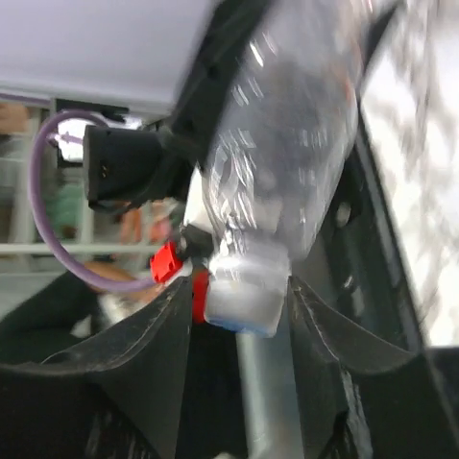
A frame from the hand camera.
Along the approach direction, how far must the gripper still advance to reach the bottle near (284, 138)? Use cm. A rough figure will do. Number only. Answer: 5
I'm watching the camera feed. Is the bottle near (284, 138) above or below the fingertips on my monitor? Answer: above
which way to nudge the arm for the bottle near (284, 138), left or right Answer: right
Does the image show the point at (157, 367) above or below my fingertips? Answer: below
